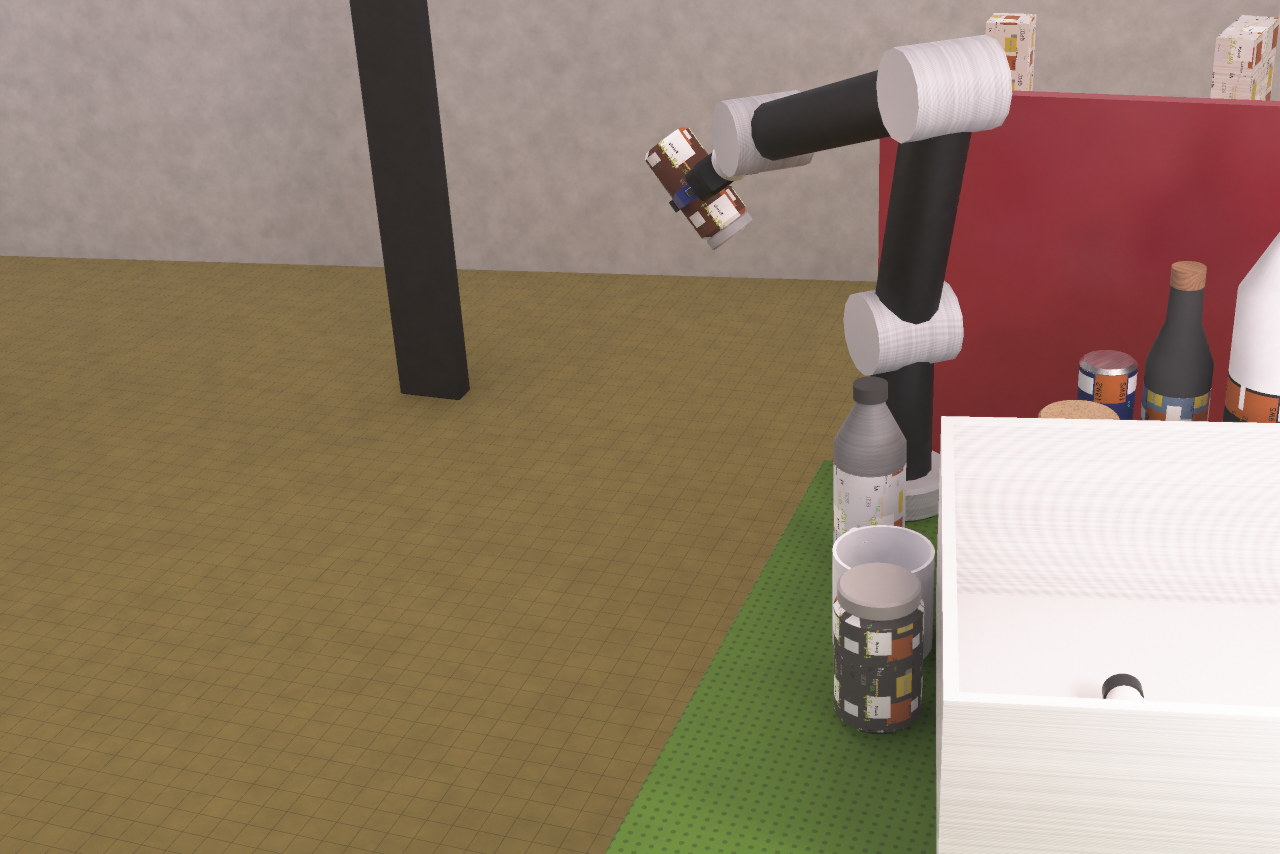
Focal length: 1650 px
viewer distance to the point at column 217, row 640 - 3.00 meters
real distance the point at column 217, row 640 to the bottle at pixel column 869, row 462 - 1.89 meters
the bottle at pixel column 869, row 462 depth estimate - 1.41 meters
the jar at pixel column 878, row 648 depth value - 1.23 meters
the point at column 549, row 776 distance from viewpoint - 2.60 meters
